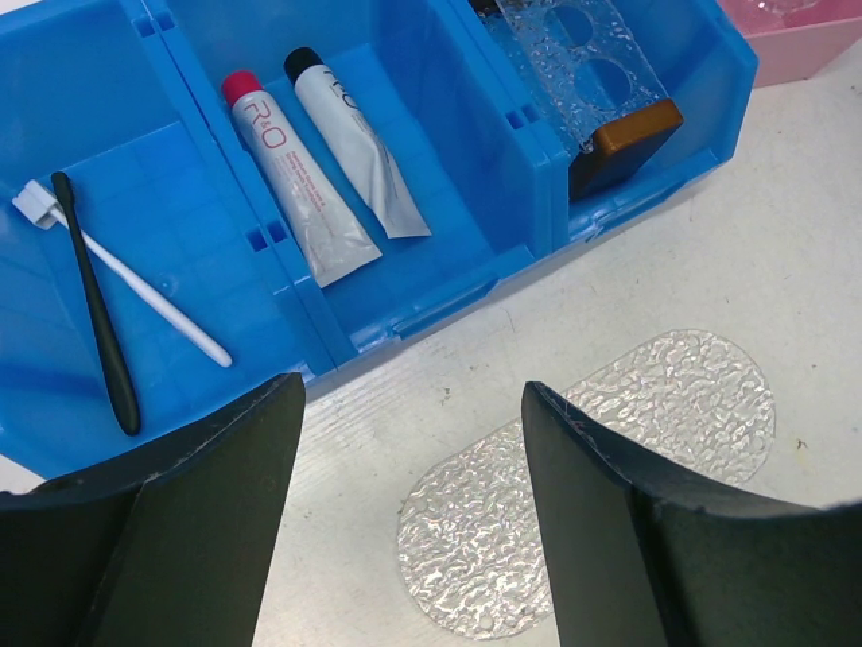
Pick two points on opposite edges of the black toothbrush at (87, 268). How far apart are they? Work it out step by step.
True span ≈ 17.8 cm
Edge pixels: (61, 172), (133, 435)
Apparent span = √((133 − 61)² + (435 − 172)²) = 273 px
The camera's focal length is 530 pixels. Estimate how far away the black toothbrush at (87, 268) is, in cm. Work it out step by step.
Depth = focal length × true span / apparent span = 530 × 17.8 / 273 = 34.6 cm
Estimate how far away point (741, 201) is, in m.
0.415
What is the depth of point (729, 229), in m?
0.409
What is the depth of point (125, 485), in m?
0.072
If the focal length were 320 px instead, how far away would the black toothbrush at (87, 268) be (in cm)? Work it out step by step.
Depth = focal length × true span / apparent span = 320 × 17.8 / 273 = 20.9 cm
